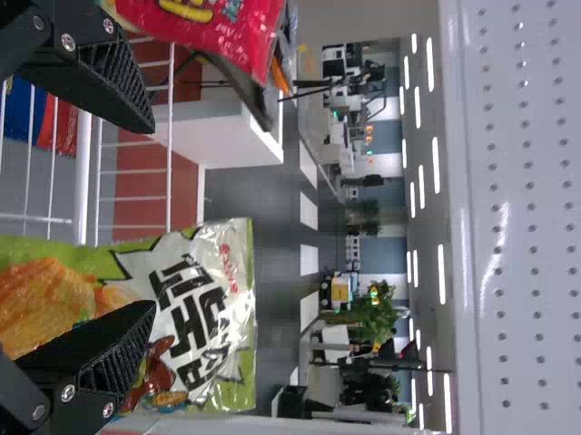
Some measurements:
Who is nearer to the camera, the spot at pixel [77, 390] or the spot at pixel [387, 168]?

The spot at pixel [77, 390].

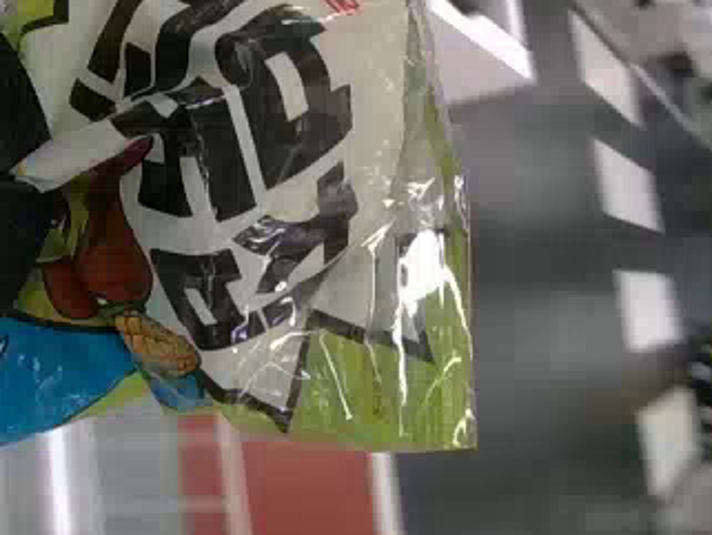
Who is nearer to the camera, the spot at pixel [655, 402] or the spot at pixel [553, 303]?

The spot at pixel [553, 303].

